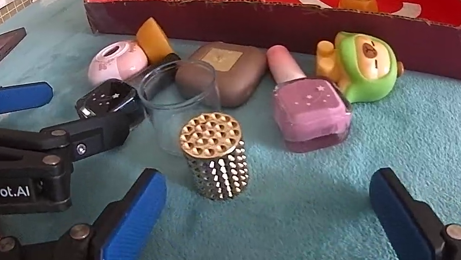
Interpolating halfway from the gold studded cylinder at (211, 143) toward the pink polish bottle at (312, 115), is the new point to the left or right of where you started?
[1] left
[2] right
2
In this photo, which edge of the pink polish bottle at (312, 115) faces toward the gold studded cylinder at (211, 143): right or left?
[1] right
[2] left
2
